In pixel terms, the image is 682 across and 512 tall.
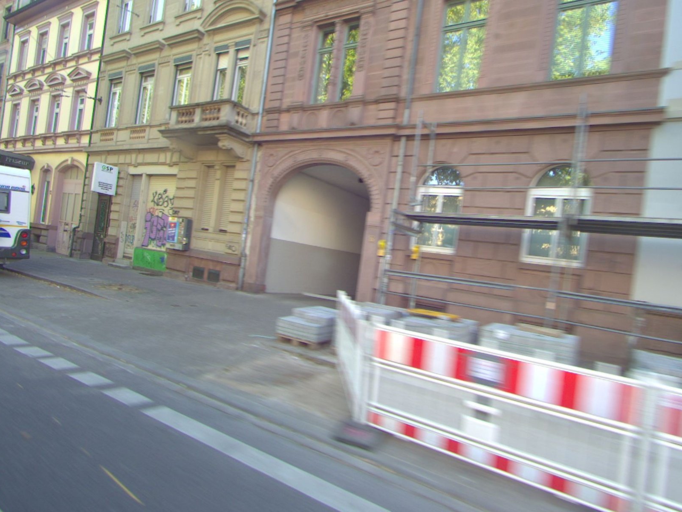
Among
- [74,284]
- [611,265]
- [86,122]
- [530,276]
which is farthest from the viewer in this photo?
[86,122]

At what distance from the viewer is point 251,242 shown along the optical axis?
42.0ft

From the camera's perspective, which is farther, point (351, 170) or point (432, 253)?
point (351, 170)

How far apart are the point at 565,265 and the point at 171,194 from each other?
13452 mm

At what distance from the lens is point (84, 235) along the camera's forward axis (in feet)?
62.2

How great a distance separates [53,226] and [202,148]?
11587mm

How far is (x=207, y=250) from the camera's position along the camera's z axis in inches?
556

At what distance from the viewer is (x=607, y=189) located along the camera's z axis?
7.60 meters

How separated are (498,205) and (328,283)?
8226 mm

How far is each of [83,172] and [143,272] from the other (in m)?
6.78

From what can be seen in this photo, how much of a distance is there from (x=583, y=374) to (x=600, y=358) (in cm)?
88

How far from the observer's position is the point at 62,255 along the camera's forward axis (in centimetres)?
2073

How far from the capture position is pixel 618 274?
740 cm

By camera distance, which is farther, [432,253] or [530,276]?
[432,253]

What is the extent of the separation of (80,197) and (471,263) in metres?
18.4

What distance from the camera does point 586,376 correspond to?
6719 millimetres

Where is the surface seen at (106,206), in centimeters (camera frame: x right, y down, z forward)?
(-1006, -203, 1887)

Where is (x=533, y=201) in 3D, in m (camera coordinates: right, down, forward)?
(4.04, -1.10, 8.57)

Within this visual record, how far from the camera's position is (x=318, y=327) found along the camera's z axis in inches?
266

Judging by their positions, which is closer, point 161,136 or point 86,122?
point 161,136

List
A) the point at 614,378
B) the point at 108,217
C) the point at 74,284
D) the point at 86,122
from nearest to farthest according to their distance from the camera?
1. the point at 614,378
2. the point at 74,284
3. the point at 108,217
4. the point at 86,122

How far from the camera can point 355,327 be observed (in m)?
4.35

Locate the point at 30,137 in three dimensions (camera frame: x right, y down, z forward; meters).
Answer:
(-15.73, -5.77, 22.69)
